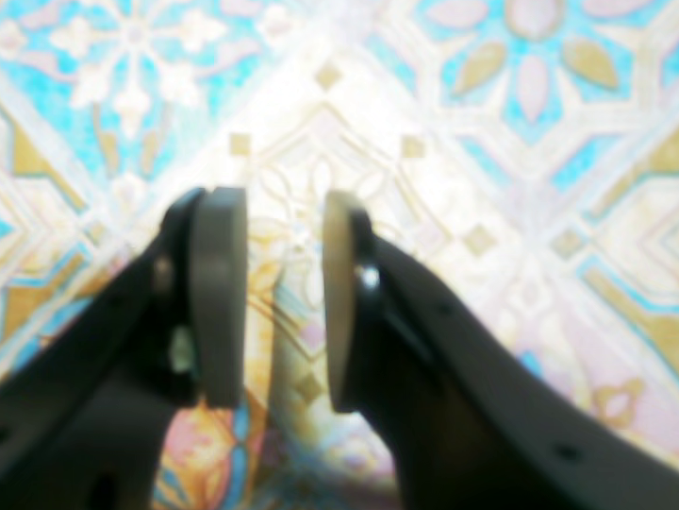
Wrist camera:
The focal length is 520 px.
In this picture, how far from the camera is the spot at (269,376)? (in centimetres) 15.6
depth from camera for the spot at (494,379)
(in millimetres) 69
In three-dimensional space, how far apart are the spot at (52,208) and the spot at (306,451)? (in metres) 0.113
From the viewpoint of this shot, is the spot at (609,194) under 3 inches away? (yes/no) No.
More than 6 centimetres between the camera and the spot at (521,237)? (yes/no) Yes.
